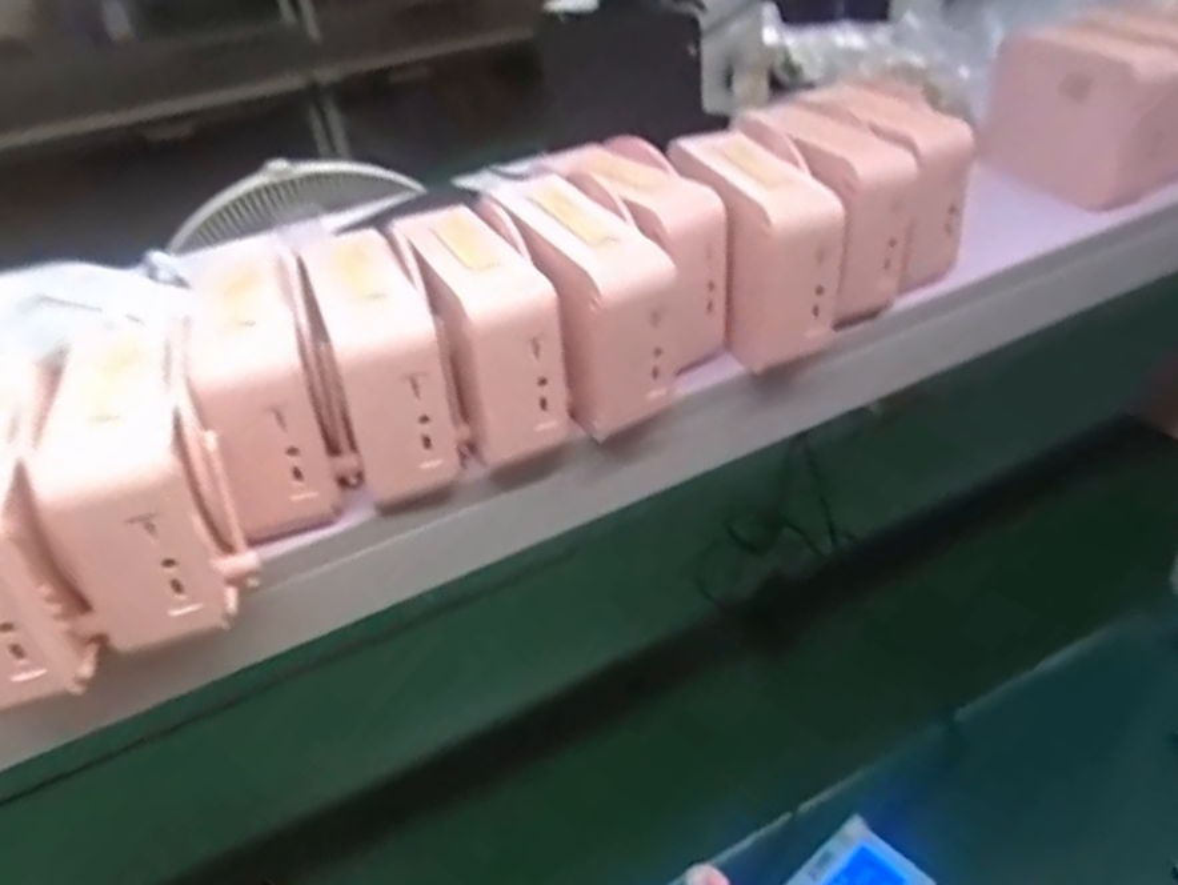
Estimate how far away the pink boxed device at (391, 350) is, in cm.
45.2
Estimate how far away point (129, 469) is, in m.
0.359
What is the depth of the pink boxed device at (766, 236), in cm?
52.5
